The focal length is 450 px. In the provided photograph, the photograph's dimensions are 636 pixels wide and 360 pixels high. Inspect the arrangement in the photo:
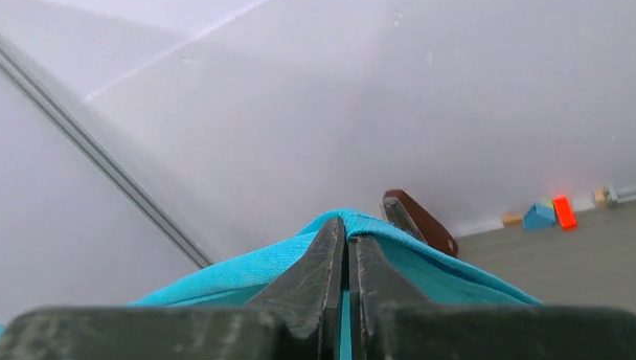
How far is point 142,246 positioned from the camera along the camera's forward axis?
1.125 metres

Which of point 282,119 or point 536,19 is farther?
point 282,119

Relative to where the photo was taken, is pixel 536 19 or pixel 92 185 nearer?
pixel 536 19

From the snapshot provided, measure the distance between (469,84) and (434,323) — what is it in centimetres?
76.6

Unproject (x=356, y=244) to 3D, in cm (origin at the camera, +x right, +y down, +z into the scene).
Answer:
(1.0, 1.7, 11.7)

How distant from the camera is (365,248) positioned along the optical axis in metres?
0.113

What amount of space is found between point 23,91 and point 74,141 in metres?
0.138

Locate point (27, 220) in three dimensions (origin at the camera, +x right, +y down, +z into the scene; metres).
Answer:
(-0.565, 0.079, 0.927)

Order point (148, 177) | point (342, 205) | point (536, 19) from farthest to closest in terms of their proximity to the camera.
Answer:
1. point (148, 177)
2. point (342, 205)
3. point (536, 19)

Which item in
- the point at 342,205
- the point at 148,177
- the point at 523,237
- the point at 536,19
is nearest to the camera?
the point at 536,19

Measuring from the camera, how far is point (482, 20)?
0.669 m

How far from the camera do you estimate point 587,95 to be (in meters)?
0.694

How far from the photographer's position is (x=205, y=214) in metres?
1.135

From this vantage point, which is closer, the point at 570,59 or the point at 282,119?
the point at 570,59

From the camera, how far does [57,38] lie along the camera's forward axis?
91.5 centimetres

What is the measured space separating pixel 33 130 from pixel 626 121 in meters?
1.134

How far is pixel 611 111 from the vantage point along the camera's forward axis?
699 millimetres

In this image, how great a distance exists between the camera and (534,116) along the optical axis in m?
0.742

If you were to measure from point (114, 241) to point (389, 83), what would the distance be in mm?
722

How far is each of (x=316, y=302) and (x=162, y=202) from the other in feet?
3.731

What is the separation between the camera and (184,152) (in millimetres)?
1018

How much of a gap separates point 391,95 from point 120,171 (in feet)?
2.246

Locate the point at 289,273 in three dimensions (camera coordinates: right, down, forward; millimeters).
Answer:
(-6, 20, 98)
